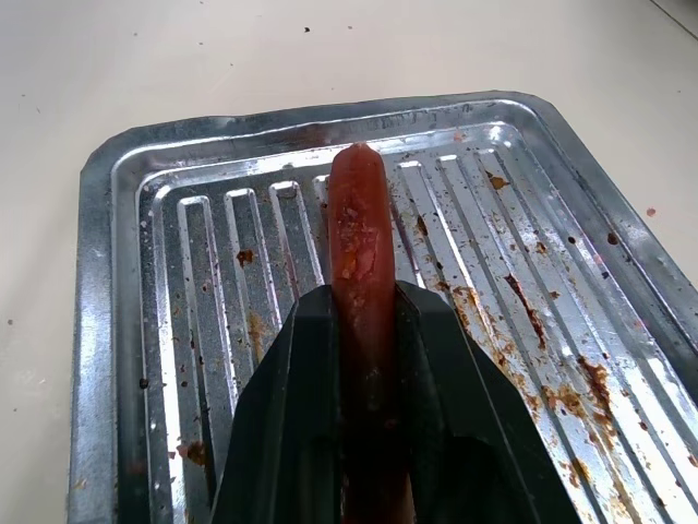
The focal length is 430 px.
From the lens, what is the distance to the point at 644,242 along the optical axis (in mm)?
130

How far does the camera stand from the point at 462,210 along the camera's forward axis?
0.14 m

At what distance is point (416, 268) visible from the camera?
0.13 metres

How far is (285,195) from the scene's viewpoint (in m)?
0.13

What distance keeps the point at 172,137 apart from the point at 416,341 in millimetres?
101

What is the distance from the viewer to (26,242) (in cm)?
12.3

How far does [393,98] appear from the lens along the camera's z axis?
0.491 feet

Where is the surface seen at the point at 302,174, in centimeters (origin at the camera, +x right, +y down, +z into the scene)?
(-1.3, -2.8, 13.8)

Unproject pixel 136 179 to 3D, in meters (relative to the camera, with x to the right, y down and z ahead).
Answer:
(-0.062, -0.025, 0.130)

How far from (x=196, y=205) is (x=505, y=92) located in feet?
0.38

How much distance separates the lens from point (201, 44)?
176mm

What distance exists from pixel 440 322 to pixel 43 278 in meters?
0.11

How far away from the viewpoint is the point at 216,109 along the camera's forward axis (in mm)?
156

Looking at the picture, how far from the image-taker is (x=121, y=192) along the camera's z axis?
4.85 inches

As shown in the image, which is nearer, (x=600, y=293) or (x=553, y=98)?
(x=600, y=293)

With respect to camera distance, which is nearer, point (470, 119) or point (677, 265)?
point (677, 265)

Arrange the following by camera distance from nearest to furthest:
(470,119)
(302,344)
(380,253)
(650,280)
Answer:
(302,344), (380,253), (650,280), (470,119)

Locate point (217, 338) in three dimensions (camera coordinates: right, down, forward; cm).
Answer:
(-3.2, 2.0, 10.9)

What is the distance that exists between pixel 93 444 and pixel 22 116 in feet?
0.41

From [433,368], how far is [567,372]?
7.4 cm

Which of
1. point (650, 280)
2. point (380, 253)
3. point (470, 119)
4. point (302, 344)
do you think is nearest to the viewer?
point (302, 344)

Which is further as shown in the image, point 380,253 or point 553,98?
point 553,98

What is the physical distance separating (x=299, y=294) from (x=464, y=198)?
0.07 meters
